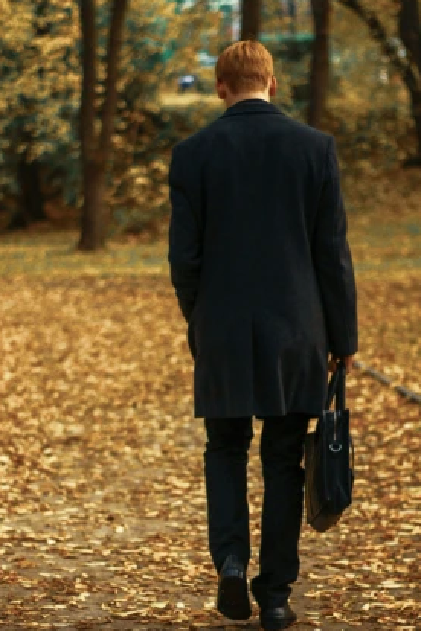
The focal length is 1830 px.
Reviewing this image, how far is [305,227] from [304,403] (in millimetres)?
664

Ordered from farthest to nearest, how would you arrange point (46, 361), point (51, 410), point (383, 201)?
point (383, 201) > point (46, 361) > point (51, 410)

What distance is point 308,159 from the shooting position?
684cm

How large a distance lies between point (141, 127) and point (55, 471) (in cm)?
3205

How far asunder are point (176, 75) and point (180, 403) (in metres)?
27.1

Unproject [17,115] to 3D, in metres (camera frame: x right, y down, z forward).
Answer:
(-4.23, -4.39, 40.40)

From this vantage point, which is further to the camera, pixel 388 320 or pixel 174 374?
pixel 388 320

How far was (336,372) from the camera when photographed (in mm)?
7094

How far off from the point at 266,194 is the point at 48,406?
765 cm

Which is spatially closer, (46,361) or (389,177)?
(46,361)

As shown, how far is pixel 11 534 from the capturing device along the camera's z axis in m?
9.33

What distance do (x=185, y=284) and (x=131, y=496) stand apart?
12.1 feet

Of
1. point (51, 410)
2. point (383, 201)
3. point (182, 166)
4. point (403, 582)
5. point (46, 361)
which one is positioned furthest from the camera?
point (383, 201)

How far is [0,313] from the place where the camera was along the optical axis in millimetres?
22700

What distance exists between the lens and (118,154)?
40995 mm

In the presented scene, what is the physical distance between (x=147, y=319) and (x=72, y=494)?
11.2 m

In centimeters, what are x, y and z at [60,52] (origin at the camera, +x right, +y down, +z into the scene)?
(-317, -554, 3894)

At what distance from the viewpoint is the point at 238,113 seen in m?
6.96

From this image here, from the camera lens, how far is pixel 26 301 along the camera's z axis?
80.3 feet

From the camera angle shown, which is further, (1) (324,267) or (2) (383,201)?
(2) (383,201)

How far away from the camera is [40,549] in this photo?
353 inches

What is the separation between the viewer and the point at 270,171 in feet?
22.5

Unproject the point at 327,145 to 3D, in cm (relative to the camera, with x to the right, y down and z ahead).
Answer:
(44, -64, 688)
